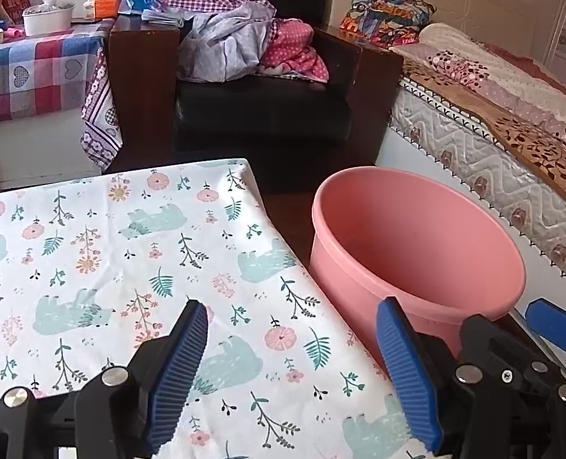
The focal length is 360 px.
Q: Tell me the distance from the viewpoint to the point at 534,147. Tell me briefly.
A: Depth: 768 millimetres.
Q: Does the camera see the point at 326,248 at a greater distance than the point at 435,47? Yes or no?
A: No
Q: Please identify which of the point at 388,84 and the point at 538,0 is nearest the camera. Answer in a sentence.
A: That would be the point at 388,84.
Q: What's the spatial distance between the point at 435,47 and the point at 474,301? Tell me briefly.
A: Close to 1245 millimetres.
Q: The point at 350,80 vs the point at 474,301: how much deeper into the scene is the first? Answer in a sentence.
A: The point at 350,80 is farther by 708 millimetres.
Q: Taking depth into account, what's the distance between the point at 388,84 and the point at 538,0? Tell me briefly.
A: Best guess: 2153 millimetres.
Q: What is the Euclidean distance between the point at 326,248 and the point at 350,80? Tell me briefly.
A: About 950 millimetres apart.
